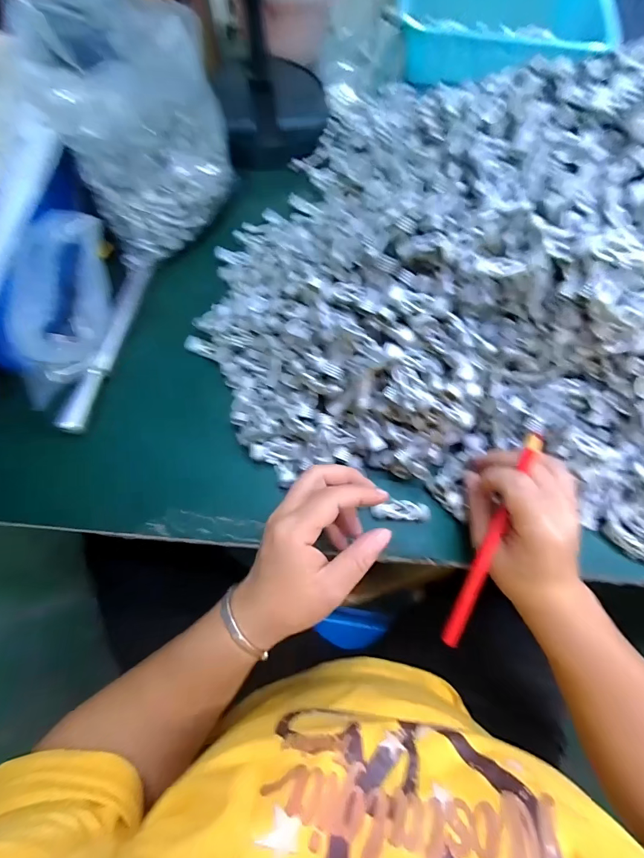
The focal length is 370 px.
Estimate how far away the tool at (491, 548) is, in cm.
27.6
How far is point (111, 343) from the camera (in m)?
0.343
